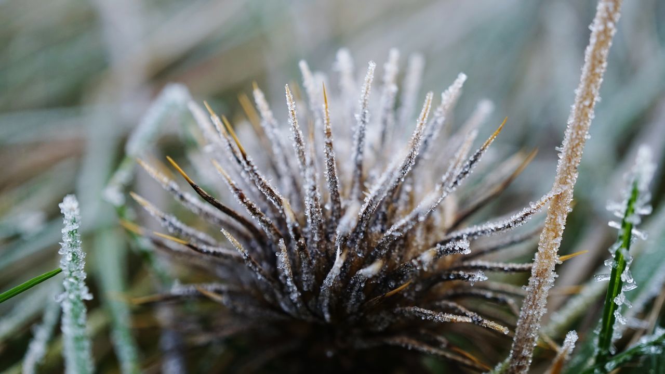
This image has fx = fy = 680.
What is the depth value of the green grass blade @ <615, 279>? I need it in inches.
I'd say 2.4in.

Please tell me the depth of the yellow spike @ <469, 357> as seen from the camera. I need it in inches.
It's 2.6in away.

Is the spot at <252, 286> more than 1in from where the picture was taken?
Yes

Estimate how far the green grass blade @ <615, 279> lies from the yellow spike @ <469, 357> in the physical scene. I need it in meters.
Around 0.016m.

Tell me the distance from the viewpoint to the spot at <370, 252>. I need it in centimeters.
It's about 6.4cm away.

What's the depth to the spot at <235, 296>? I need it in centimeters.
About 7.1cm from the camera.

